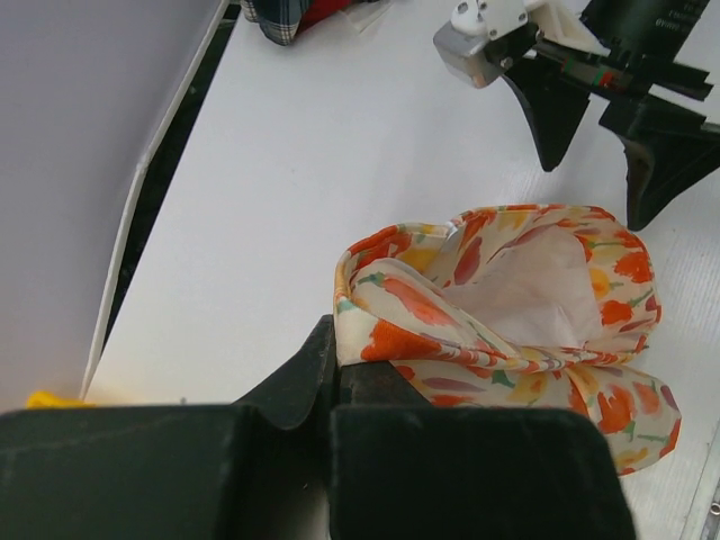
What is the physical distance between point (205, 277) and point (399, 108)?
33.6cm

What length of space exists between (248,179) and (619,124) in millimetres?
482

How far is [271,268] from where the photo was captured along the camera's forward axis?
0.56 metres

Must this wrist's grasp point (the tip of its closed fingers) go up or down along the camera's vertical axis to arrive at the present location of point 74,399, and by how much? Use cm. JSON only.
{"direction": "down", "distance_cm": 17.1}

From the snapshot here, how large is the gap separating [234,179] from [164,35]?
0.26 m

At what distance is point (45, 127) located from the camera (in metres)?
0.55

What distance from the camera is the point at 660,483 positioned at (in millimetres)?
378

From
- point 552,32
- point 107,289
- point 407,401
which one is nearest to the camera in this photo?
point 407,401

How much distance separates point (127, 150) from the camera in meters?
0.66

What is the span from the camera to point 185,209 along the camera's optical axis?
0.63m

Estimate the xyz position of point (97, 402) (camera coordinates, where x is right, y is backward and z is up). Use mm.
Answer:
(-381, -624, -180)

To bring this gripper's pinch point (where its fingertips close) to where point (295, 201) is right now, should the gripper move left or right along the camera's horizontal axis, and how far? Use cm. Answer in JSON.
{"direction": "left", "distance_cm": 8.1}

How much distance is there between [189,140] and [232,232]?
18.0 centimetres

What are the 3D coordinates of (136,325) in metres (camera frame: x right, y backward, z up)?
(-0.323, -0.625, -0.070)

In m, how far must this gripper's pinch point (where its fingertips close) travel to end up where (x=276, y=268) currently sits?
0.42

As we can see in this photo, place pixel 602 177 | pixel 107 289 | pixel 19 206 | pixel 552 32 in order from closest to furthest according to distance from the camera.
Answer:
1. pixel 552 32
2. pixel 602 177
3. pixel 19 206
4. pixel 107 289

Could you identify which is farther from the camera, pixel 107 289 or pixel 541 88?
pixel 107 289

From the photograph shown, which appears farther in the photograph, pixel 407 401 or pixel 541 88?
pixel 541 88

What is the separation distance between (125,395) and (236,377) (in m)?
0.19

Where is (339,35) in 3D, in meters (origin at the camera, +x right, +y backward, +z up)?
(-0.033, -0.593, 0.327)

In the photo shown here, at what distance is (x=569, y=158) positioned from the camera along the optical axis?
17.91 inches

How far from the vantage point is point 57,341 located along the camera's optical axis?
0.65 meters

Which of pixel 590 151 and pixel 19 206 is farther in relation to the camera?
pixel 19 206

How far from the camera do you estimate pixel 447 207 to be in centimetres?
49.1

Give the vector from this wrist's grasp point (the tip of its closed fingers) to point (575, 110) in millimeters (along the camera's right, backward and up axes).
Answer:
(170, -189, 145)

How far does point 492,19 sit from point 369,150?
332 mm

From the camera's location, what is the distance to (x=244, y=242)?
0.58 meters
